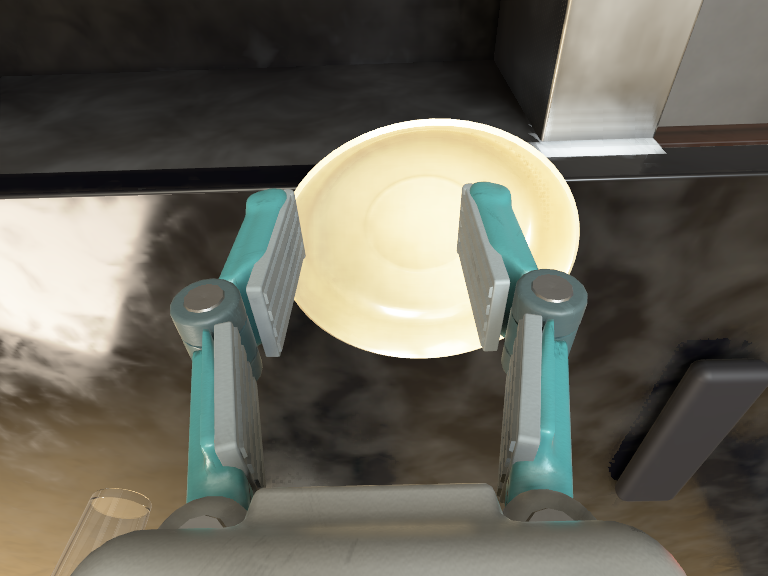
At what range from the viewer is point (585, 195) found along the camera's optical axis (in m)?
0.227

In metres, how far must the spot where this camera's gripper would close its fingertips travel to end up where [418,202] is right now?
0.091

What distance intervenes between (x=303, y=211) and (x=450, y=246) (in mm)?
78

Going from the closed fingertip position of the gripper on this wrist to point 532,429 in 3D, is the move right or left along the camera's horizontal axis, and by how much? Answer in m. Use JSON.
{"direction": "right", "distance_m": 0.026}

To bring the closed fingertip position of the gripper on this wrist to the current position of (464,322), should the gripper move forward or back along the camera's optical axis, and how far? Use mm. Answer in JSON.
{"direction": "forward", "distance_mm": 116}

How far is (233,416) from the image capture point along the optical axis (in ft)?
0.266

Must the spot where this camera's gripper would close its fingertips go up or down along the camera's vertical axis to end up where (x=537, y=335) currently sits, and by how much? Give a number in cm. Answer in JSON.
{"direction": "down", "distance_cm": 2.1}

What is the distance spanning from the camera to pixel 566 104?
0.238 metres

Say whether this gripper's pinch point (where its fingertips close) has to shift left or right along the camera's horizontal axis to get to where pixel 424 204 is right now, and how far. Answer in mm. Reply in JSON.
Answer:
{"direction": "right", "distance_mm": 20}

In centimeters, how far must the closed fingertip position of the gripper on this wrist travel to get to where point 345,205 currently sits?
8.7

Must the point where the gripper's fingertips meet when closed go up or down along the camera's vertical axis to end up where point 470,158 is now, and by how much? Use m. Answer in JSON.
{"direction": "up", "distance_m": 0.043}

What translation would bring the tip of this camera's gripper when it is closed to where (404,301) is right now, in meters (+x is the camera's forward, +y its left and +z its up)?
(0.119, -0.012, -0.019)

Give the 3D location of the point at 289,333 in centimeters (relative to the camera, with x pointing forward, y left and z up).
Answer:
(29.0, 5.8, -2.8)

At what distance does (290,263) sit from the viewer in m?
0.133

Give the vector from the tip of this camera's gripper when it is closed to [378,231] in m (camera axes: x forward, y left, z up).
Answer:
(0.096, 0.001, 0.016)

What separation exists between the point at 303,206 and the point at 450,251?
8.1 centimetres

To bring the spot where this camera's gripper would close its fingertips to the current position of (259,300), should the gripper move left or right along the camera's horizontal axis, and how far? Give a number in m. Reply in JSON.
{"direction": "left", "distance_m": 0.027}

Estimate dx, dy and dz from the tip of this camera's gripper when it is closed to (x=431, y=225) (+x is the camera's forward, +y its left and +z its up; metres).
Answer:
(0.093, -0.024, 0.018)

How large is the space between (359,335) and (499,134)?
12.3 centimetres

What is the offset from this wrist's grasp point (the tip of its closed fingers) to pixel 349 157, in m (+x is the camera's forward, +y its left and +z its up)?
(0.057, 0.013, 0.041)
